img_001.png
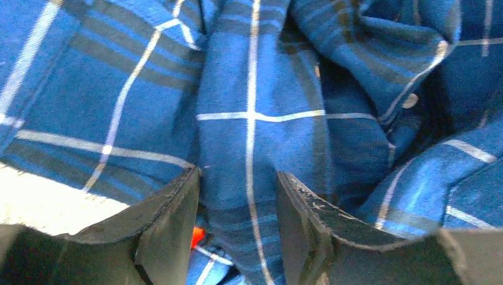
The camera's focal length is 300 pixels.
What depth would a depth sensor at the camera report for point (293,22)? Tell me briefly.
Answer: I'd estimate 0.178m.
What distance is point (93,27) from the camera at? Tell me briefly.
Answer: About 0.113m from the camera.
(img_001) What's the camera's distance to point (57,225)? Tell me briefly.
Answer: Approximately 0.127m.
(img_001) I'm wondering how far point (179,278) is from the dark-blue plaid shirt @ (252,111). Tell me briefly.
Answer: I get 0.077m.
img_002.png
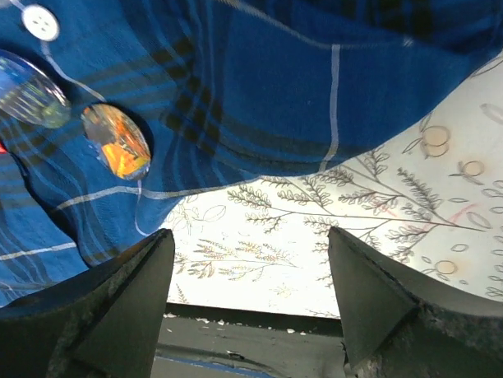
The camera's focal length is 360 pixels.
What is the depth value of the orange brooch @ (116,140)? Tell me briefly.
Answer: Estimated at 0.172m.
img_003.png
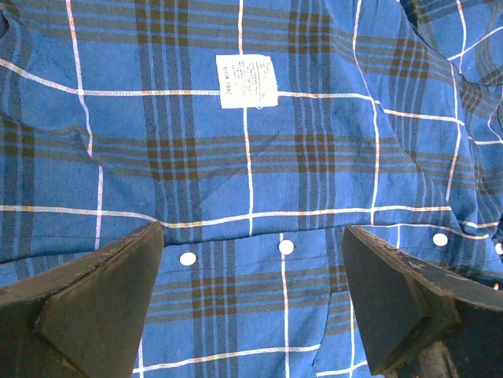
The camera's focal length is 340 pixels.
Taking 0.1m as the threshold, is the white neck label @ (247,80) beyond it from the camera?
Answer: Yes
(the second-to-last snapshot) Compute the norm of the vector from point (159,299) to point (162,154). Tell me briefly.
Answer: Looks like 0.072m.
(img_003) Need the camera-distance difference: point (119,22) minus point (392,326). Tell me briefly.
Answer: 0.161m.
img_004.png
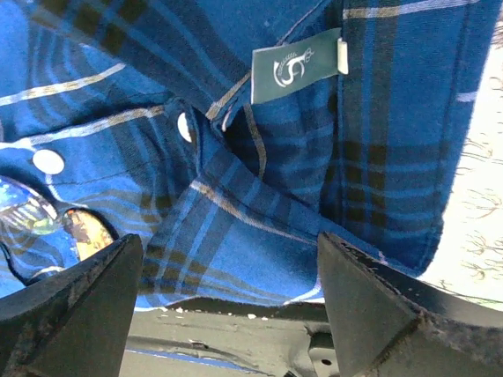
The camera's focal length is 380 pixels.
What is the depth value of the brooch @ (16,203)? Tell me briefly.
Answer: It's 0.175m away.
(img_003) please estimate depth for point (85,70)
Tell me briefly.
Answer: Somewhere near 0.253m.
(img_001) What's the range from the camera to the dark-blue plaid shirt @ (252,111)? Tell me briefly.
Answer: 0.141m from the camera.
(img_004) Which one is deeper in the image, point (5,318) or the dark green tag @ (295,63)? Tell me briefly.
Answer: It's the dark green tag @ (295,63).
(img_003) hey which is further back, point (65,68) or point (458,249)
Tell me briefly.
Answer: It's point (458,249).
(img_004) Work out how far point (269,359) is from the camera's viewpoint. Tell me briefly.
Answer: The camera is 0.263m from point (269,359).
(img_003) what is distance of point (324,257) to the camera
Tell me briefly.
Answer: Looks like 0.310m.
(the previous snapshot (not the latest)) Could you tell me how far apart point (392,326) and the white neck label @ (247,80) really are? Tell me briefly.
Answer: roughly 0.237m
